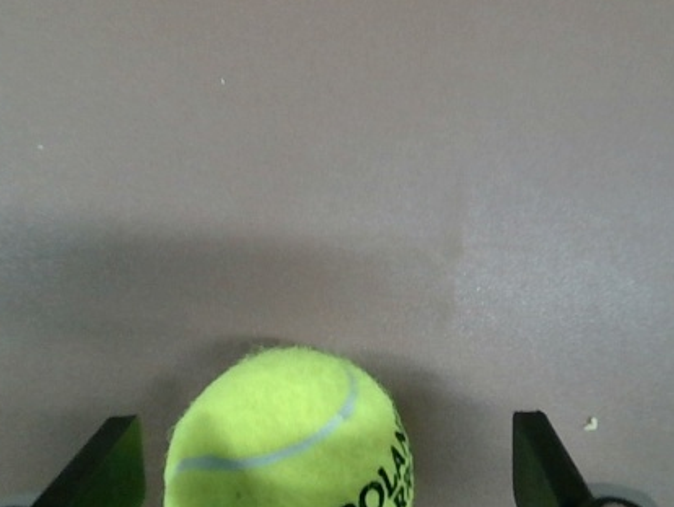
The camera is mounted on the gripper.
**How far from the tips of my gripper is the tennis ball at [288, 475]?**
19 mm.

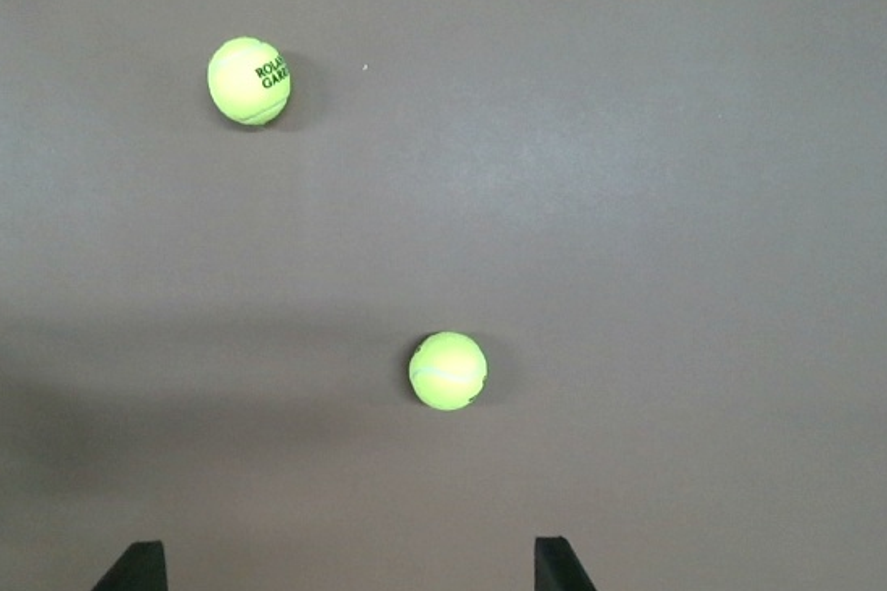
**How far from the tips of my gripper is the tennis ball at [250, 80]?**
433 mm.

